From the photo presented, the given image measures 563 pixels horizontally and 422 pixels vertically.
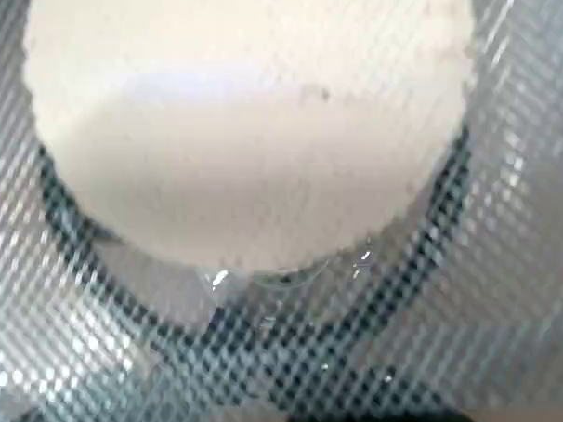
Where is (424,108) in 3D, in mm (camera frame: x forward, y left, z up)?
(64, -26, 19)

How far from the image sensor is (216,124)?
77 mm

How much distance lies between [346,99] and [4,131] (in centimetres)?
7.0

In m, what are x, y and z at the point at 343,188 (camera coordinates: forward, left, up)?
(0.074, -0.013, 0.005)

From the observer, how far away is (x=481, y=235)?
0.071 m

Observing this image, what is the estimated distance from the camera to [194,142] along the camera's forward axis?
0.078 meters

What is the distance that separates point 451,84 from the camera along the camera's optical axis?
64 mm

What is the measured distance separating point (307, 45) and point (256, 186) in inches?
1.15

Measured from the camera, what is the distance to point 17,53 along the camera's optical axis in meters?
0.075

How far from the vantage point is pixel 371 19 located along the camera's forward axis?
0.220ft

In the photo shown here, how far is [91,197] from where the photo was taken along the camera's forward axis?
7.9cm

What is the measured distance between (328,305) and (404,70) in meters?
0.047

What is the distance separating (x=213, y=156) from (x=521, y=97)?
0.060 metres

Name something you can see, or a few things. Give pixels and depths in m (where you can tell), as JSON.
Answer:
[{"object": "disc", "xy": [246, 125], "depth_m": 0.076}, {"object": "lamp", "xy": [251, 151], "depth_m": 0.076}, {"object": "mesh", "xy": [506, 217]}]

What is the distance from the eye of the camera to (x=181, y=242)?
0.077 m
